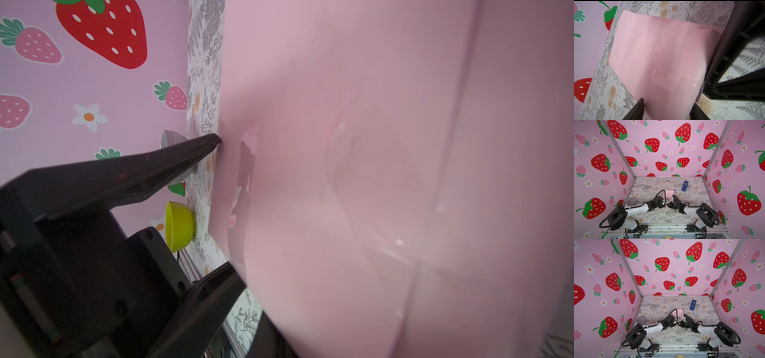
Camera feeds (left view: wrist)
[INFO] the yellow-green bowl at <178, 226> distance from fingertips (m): 0.42
